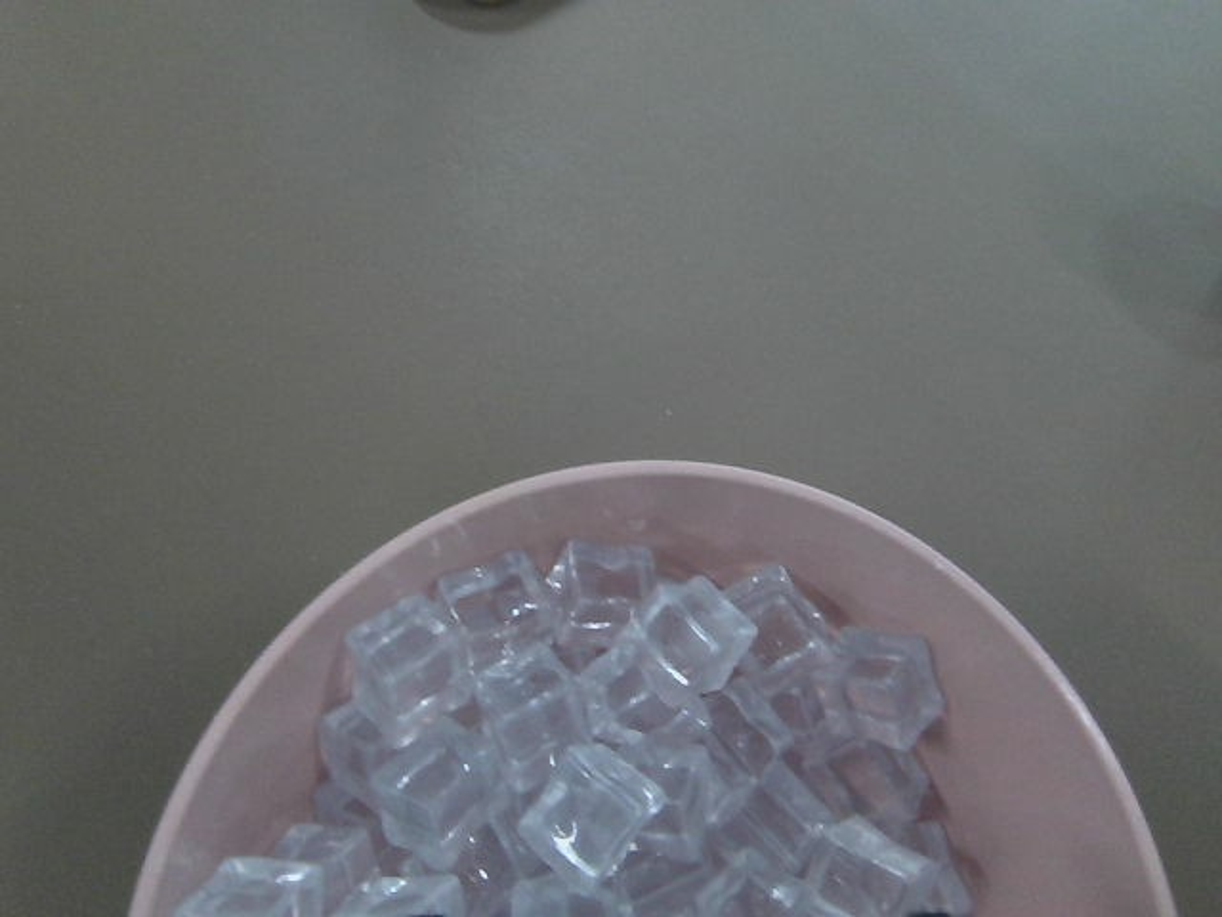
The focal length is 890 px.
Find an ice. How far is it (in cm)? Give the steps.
Pixel: (592, 810)
Edge pixels: (550, 864), (625, 762)
Size in pixels = √((625 − 550)² + (864 − 762)²) = 127 px
Actual size ≈ 2.8 cm
Depth = focal length × actual size ÷ size in pixels = 890 × 2.8 ÷ 127 = 19.6 cm
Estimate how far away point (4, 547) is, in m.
0.275
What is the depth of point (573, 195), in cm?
34.4
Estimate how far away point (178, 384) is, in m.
0.300
